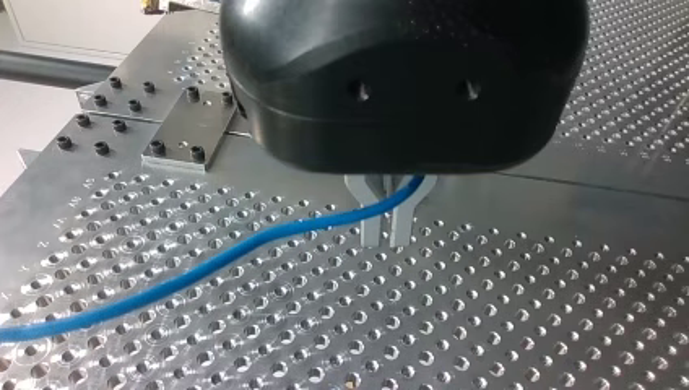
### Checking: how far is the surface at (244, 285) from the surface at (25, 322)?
about 11.9 centimeters

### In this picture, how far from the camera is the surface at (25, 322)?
about 27.3 centimeters

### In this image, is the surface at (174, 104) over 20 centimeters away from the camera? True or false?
true

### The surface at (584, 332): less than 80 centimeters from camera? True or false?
true

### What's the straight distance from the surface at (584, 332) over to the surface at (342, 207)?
about 17.7 centimeters

